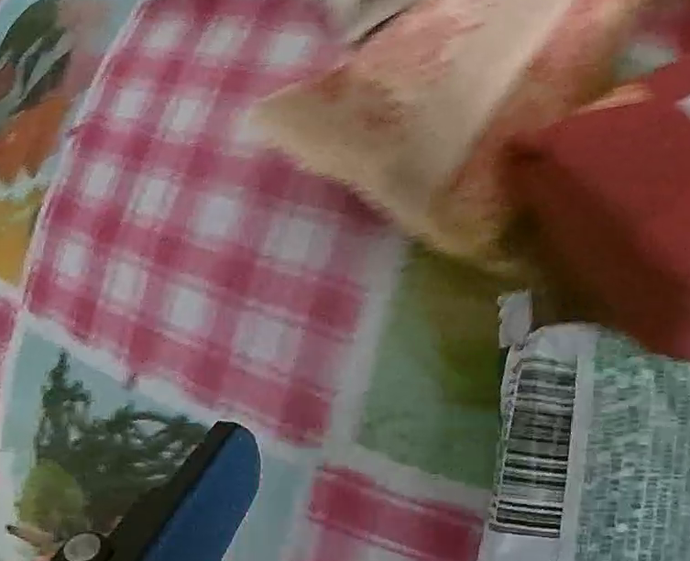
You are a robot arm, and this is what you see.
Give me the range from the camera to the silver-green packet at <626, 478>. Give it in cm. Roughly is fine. 8
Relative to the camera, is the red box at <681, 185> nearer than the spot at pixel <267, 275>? yes
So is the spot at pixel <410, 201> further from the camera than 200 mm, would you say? no
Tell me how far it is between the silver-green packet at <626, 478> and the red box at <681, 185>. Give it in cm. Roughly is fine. 5
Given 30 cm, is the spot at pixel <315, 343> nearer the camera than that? yes
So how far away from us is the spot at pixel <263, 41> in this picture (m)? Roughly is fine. 0.16
